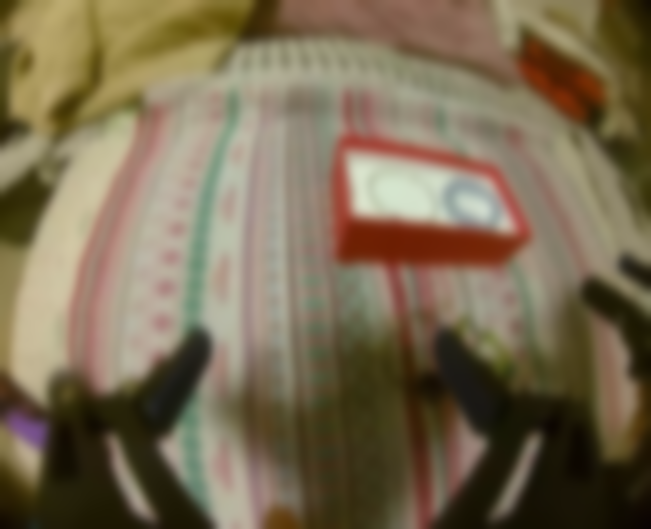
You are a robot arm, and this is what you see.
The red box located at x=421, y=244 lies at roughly 18.8 cm from the camera.
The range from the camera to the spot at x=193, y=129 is 29.1 cm.
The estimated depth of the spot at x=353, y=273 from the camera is 20.7 cm.
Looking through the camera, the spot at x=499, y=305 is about 20.9 cm away.
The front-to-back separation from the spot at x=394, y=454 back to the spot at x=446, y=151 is 15.3 cm.
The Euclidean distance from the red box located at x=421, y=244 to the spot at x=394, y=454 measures 15.6 cm.
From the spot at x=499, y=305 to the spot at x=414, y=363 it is 10.9 cm.
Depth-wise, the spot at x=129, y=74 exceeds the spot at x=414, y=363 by 9.4 cm.
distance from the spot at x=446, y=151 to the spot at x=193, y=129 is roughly 34.1 cm
